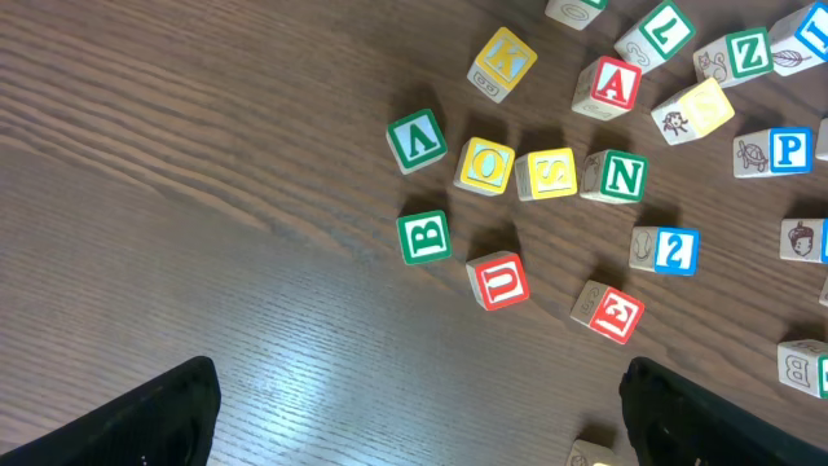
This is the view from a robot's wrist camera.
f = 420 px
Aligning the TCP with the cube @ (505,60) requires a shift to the right.
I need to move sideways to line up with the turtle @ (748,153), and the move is 23.5 cm to the right.
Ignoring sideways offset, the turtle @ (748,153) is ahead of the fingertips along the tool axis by 22.0 cm.
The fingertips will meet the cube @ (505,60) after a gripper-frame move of 5.6 cm to the right, 5.4 cm up and 21.5 cm forward.
